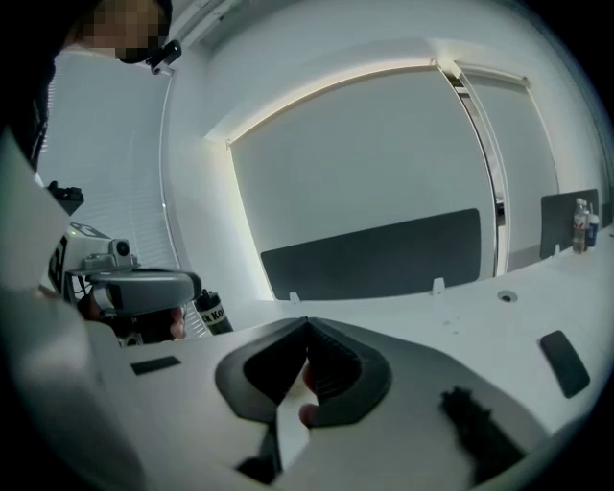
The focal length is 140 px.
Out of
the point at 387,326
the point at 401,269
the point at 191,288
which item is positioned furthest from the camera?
the point at 401,269

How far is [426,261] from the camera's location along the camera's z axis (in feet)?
1.194

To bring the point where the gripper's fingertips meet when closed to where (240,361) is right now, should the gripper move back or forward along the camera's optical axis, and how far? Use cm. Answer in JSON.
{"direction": "back", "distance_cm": 5.6}

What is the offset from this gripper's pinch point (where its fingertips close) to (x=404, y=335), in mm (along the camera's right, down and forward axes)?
(243, 171, 175)

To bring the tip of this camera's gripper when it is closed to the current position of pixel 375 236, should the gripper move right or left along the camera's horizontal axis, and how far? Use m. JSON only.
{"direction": "right", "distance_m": 0.211}

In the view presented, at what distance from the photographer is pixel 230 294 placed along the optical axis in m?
0.693

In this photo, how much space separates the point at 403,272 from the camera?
1.314ft

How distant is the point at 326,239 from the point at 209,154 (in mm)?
838

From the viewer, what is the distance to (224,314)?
0.420m

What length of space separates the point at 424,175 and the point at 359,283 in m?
0.511

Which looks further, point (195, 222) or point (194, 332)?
point (195, 222)

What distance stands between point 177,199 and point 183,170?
0.170 m

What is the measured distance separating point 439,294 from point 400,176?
465 millimetres

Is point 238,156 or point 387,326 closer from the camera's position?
point 387,326

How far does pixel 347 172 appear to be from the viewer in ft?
1.913

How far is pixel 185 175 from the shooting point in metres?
0.564

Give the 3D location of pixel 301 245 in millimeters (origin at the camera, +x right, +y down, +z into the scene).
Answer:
(-22, 5, 519)

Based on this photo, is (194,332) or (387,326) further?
(194,332)

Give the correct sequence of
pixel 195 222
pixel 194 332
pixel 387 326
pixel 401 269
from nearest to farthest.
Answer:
pixel 387 326 → pixel 401 269 → pixel 194 332 → pixel 195 222

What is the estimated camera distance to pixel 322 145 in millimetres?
595

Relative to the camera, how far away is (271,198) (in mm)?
750

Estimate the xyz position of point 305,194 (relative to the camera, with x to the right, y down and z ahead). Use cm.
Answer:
(-1.0, -23.8, 67.5)

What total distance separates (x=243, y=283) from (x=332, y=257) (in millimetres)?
564

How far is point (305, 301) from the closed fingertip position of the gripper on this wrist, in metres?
0.508

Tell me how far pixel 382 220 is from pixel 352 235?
232mm

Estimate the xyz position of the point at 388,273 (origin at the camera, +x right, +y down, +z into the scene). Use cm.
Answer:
(25.5, 9.6, 42.1)

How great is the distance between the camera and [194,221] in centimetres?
59.5
